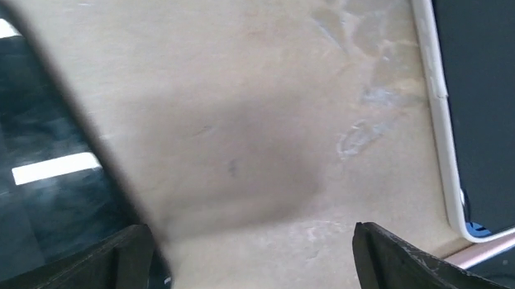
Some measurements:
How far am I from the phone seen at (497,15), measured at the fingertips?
14.6cm
